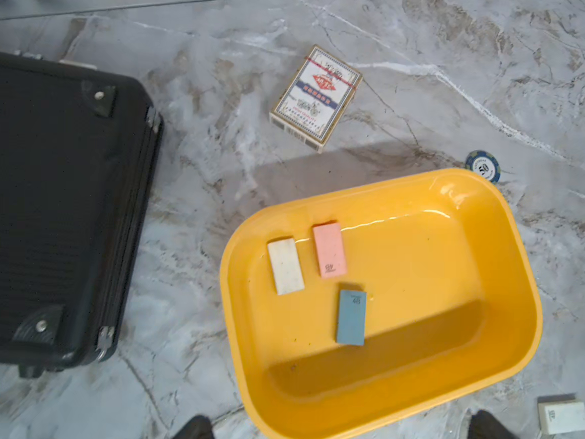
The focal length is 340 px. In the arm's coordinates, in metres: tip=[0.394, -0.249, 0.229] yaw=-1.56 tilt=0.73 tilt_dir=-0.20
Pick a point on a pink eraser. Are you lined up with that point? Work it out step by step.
Pink eraser: at (329, 245)
Spot straight below the gripper: (298, 360)
Gap right in the image ≈ 0.023 m
Gap up in the image ≈ 0.092 m
Image right, in the arm's axes = (cos(yaw), sin(yaw)) = (cos(-1.56), sin(-1.56)) = (0.011, -1.000)
Image up, in the arm's axes = (-sin(yaw), cos(yaw)) = (1.000, 0.011)
Move = gap right · image right + gap up · image up = 0.023 · (0.011, -1.000) + 0.092 · (1.000, 0.011) = (0.092, -0.022) m
New position = tip + move = (0.394, -0.249) + (0.092, -0.022) = (0.486, -0.271) m
Length of the move = √(0.092² + (-0.022)²) = 0.095 m
Lined up (within 0.02 m)? 0.095 ≥ 0.02, so no
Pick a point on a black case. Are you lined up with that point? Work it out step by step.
Black case: at (10, 148)
Spot straight below the gripper: (298, 360)
Gap right in the image ≈ -0.207 m
Gap up in the image ≈ 0.140 m
Image right, in the arm's axes = (cos(yaw), sin(yaw)) = (cos(-1.56), sin(-1.56)) = (0.011, -1.000)
Image up, in the arm's axes = (-sin(yaw), cos(yaw)) = (1.000, 0.011)
Move = gap right · image right + gap up · image up = -0.207 · (0.011, -1.000) + 0.140 · (1.000, 0.011) = (0.138, 0.209) m
New position = tip + move = (0.394, -0.249) + (0.138, 0.209) = (0.532, -0.040) m
Length of the move = √(0.138² + 0.209²) = 0.250 m
Lined up (within 0.02 m)? 0.250 ≥ 0.02, so no
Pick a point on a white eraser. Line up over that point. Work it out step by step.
White eraser: at (561, 415)
Spot straight below the gripper: (298, 360)
Gap right in the image ≈ 0.245 m
Gap up in the image ≈ -0.051 m
Image right, in the arm's axes = (cos(yaw), sin(yaw)) = (cos(-1.56), sin(-1.56)) = (0.011, -1.000)
Image up, in the arm's axes = (-sin(yaw), cos(yaw)) = (1.000, 0.011)
Move = gap right · image right + gap up · image up = 0.245 · (0.011, -1.000) + (-0.051) · (1.000, 0.011) = (-0.048, -0.246) m
New position = tip + move = (0.394, -0.249) + (-0.048, -0.246) = (0.346, -0.495) m
Length of the move = √((-0.048)² + (-0.246)²) = 0.251 m
Lined up already (within 0.02 m)? 0.251 ≥ 0.02, so no
